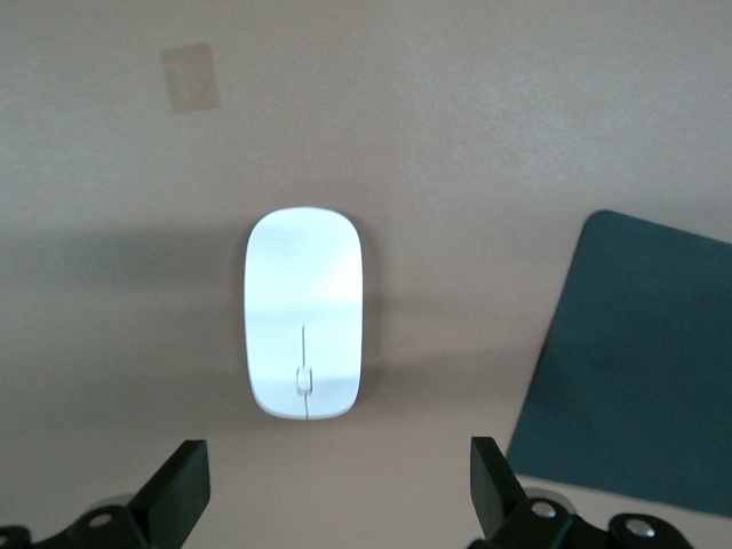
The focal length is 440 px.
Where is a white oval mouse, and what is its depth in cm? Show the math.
Location: (303, 268)
Edge pixels: (303, 207), (303, 419)
Apparent size = 419 - 207 = 212 px
Physical size ~ 11.3 cm
Depth = focal length * physical size / apparent size = 440 * 11.3 / 212 = 23.5 cm
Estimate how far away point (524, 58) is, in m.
0.220
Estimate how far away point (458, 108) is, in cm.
22.3
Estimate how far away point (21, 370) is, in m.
0.238
